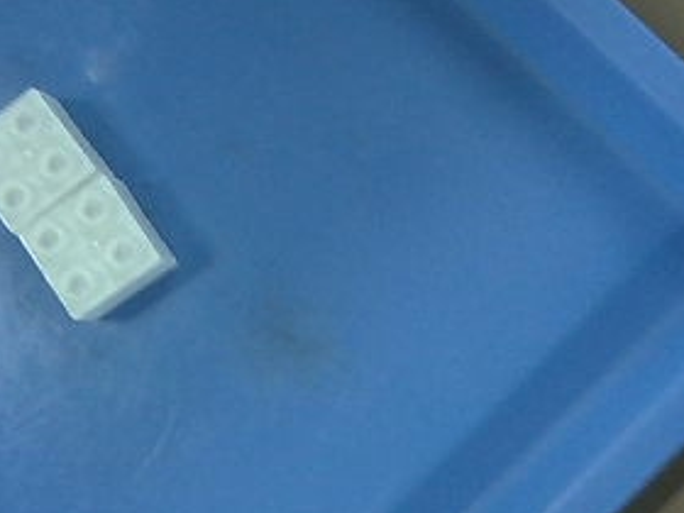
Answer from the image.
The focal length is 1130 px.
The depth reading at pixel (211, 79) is 356mm.
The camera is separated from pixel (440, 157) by 346mm.
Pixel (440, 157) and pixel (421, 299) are 44mm apart.
